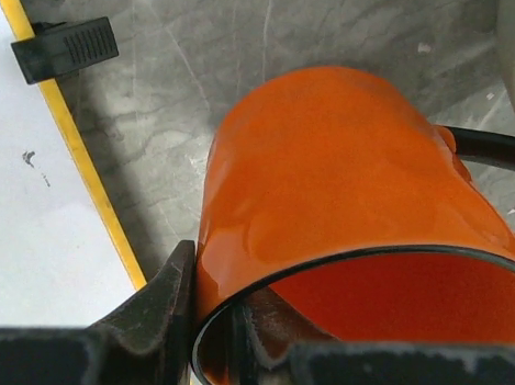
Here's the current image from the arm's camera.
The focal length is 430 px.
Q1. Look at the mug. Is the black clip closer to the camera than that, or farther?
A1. farther

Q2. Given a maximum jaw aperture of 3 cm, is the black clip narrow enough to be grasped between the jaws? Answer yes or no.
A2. Yes.

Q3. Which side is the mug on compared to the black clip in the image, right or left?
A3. right

